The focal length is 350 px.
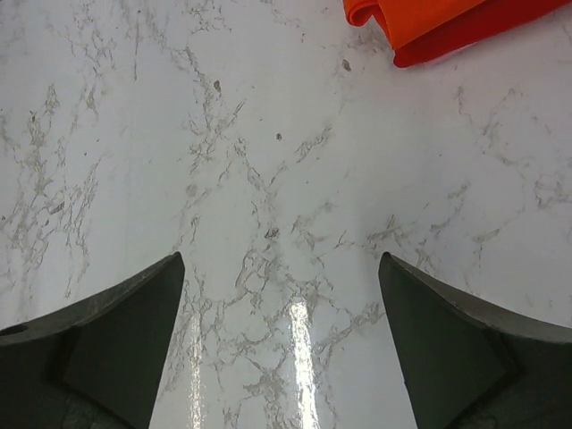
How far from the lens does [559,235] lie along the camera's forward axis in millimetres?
204

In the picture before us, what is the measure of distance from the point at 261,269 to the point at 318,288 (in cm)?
5.0

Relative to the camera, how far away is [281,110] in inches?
11.95

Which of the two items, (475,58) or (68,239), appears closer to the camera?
(475,58)

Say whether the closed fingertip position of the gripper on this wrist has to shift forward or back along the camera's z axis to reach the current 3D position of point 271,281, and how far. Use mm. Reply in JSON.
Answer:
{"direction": "forward", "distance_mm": 124}

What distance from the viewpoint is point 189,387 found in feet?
0.93

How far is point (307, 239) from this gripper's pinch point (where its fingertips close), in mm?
121

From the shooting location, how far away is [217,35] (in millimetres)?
356

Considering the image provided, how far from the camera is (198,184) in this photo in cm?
32.4

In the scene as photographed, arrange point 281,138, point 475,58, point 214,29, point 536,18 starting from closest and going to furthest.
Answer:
point 536,18 < point 475,58 < point 281,138 < point 214,29

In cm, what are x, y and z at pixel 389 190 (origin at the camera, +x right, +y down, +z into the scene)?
(7.5, -1.8, 25.0)

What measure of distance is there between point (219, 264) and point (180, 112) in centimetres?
16.6

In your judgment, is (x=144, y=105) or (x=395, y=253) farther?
(x=144, y=105)

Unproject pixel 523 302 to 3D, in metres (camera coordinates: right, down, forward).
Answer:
(0.141, 0.051, 0.204)

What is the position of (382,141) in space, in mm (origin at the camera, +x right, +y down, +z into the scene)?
(73, -55, 261)

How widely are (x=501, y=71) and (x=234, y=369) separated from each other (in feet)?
0.95

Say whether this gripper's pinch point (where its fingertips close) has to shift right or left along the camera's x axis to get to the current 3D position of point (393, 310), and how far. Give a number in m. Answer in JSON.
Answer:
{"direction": "right", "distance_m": 0.044}

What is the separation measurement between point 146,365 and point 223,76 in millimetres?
294

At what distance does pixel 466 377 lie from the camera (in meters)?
0.08

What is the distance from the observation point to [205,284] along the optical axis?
297 mm

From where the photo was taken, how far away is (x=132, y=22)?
42.0 centimetres

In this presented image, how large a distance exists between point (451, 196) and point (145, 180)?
0.923 ft

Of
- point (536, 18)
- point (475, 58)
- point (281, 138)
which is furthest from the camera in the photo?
point (281, 138)

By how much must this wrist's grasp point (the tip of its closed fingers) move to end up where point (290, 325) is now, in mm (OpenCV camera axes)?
(7, 61, 110)

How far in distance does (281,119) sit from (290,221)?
9.1cm

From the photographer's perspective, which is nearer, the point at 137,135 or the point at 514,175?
the point at 514,175

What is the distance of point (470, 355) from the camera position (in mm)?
78
